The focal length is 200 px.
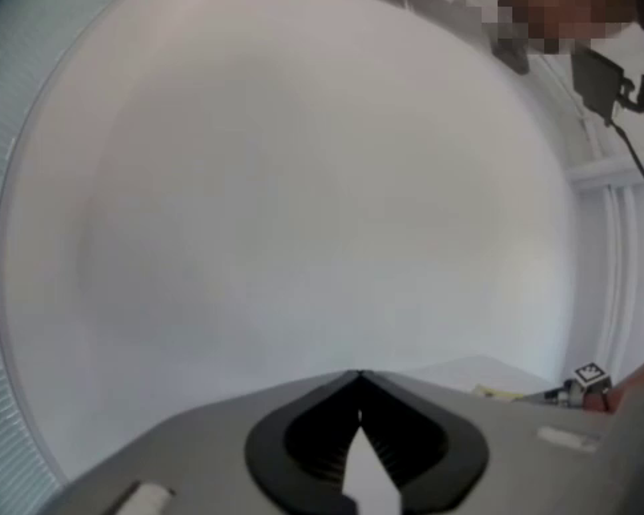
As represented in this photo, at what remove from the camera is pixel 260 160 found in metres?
0.299

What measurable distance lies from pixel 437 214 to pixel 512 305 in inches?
14.42

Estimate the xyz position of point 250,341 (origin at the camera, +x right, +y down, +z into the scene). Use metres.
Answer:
(-0.118, 0.133, 0.305)

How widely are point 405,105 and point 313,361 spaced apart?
55.6cm

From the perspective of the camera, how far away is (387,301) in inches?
14.45

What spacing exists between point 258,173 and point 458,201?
0.398m

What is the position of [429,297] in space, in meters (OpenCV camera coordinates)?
(0.221, 0.081, 0.372)

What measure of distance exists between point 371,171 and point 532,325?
0.682 metres

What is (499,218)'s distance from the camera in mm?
387

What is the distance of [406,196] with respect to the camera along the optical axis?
367 millimetres

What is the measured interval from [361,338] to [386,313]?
71 millimetres

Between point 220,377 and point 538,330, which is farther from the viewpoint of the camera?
point 538,330

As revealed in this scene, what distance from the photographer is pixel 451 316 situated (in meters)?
0.382

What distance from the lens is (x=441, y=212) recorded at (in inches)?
14.64

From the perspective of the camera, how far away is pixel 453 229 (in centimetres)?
37.5

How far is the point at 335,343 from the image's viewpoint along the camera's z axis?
1.177ft

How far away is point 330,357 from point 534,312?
64.7 centimetres

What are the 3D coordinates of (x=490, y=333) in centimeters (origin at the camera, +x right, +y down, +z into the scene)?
(44.5, 19.7, 39.6)

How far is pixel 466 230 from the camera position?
37.9 cm
